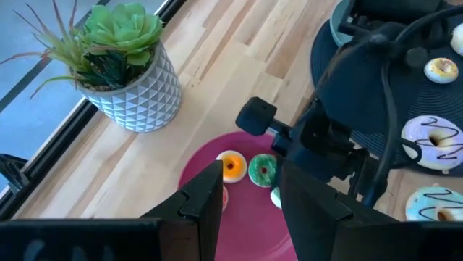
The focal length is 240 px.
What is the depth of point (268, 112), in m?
0.289
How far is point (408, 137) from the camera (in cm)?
35.2
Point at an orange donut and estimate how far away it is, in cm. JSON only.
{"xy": [235, 165], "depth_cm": 35.9}
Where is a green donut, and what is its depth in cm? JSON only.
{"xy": [262, 165], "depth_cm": 35.5}
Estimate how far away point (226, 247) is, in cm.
32.0
